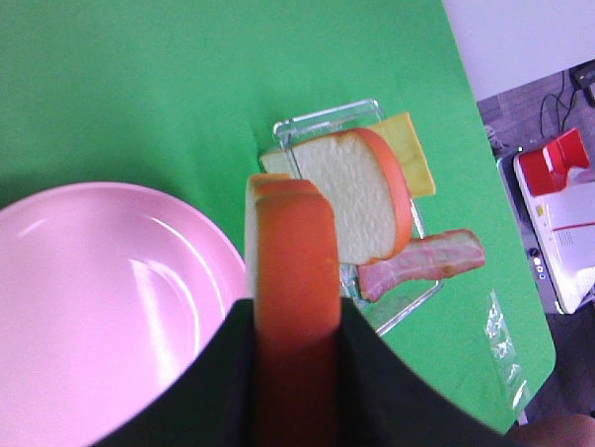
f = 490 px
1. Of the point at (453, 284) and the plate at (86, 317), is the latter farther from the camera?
no
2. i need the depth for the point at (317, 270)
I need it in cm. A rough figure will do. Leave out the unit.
10
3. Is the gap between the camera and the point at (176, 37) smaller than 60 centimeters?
yes
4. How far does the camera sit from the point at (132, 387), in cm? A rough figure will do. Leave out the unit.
32
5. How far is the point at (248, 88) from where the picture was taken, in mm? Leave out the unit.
424
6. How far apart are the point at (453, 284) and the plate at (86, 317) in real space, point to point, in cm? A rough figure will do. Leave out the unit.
41
